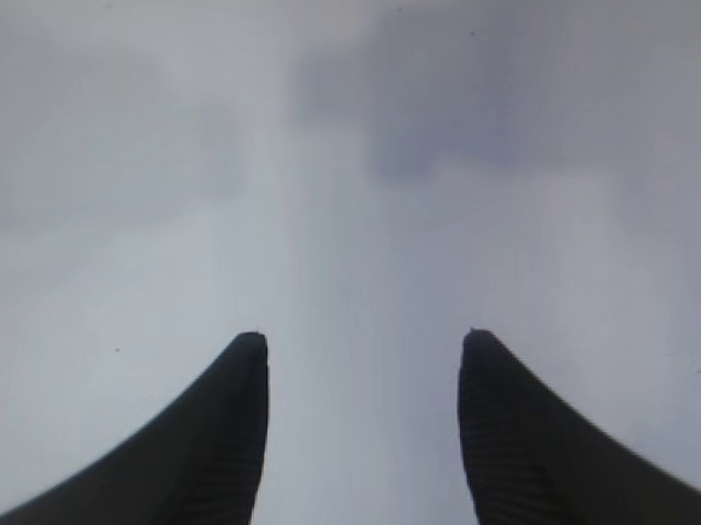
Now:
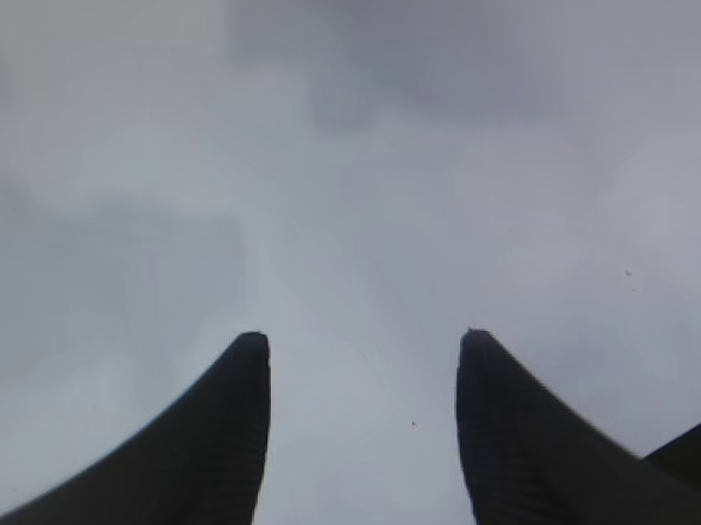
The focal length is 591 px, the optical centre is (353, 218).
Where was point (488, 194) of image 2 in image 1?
[665, 279]
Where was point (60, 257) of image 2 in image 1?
[273, 165]
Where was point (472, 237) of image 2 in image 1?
[634, 311]
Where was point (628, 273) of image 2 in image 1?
out of view
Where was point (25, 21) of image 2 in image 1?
out of view
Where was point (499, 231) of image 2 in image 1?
[658, 315]
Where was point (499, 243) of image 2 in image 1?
[653, 326]
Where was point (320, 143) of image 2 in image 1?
[549, 169]
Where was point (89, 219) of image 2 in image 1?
[315, 143]
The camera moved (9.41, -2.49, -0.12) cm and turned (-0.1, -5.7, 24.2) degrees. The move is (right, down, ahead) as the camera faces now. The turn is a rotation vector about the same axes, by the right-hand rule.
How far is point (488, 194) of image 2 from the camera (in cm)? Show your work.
Match in image 1: (665, 279)
Lens distortion: small
With the camera's turn undone = (665, 279) rotated by (0.1, 5.7, -24.2) degrees = (740, 128)
Shift in x = 740 - 488 = 252 px
Pixels from centre = 740 - 353 = 387 px
Depth = (focal length * move right - pixels from centre * move ahead) / shift = (591 * 9.41 - 387 * (-0.12)) / 252 = (5561.31 - (-46.44)) / 252 = 5607.75 / 252 = 22.3 cm
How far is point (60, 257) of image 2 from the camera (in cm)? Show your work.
Match in image 1: (273, 165)
Lens distortion: small
With the camera's turn undone = (273, 165) rotated by (0.1, 5.7, -24.2) degrees = (316, 189)
Shift in x = 316 - 60 = 256 px
Pixels from centre = 316 - 353 = -37 px
Depth = (focal length * move right - pixels from centre * move ahead) / shift = (591 * 9.41 - (-37) * (-0.12)) / 256 = (5561.31 - 4.44) / 256 = 5556.87 / 256 = 21.7 cm
